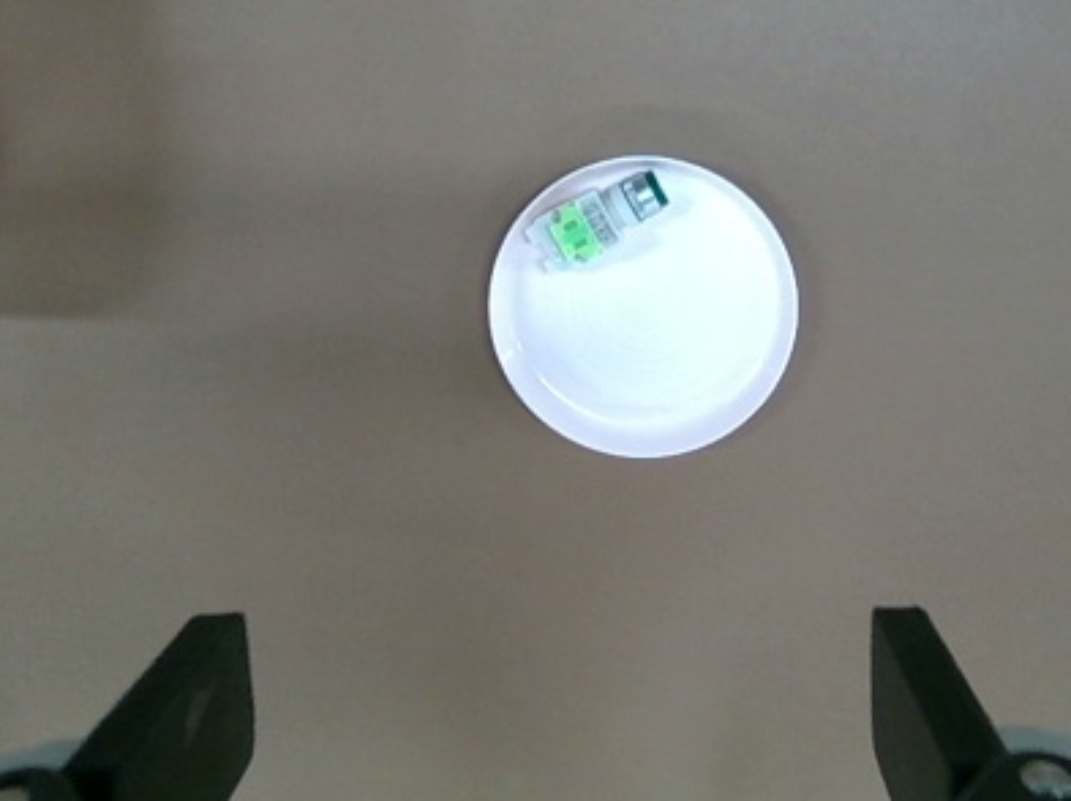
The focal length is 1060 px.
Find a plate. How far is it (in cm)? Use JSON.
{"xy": [652, 350], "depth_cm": 65.1}
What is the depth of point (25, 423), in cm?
68.1
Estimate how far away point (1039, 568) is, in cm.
66.7
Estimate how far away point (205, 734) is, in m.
0.133
